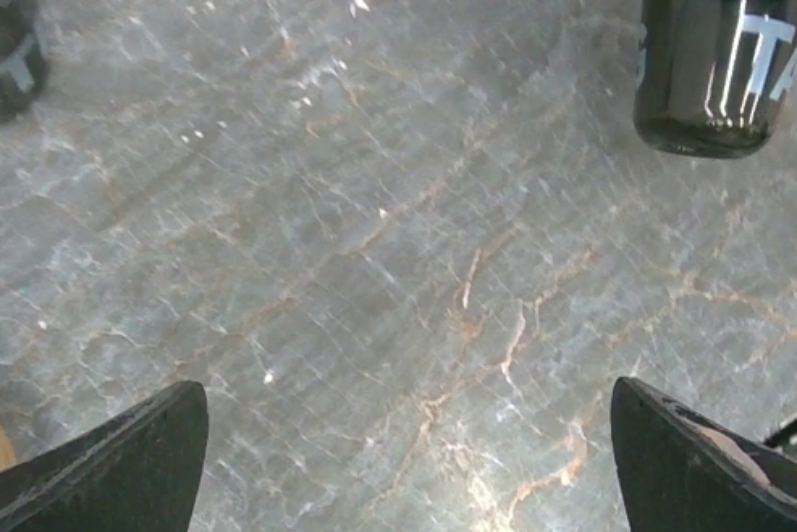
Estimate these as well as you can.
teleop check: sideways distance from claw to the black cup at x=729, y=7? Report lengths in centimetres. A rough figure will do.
I'd say 14 centimetres right.
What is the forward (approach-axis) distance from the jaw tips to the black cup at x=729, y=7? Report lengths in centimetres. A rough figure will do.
21 centimetres more.
